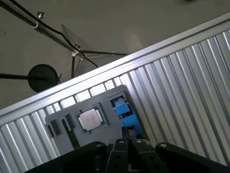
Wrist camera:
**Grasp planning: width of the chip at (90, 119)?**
It measures about 4.9cm.

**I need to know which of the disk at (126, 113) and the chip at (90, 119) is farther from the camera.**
The chip is deeper.

